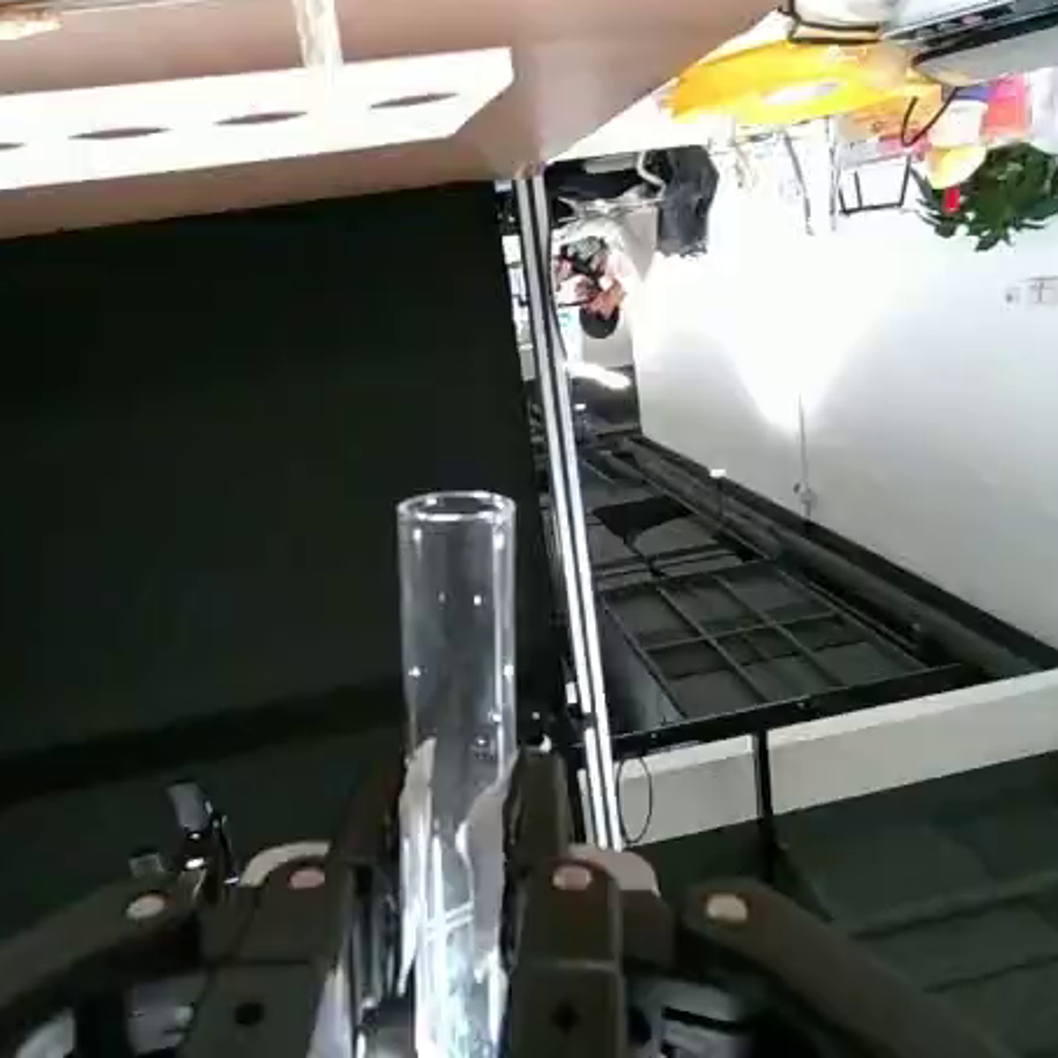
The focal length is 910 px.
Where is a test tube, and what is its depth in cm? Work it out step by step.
Pixel: (456, 538)
Edge pixels: (407, 775), (510, 775)
Apparent span = 510 − 407 = 103 px
Real span ≈ 1.6 cm
Depth = focal length × real span / apparent span = 910 × 1.6 / 103 = 14.1 cm
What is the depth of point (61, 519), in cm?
130.6
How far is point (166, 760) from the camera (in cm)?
141.9
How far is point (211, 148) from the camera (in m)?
0.207
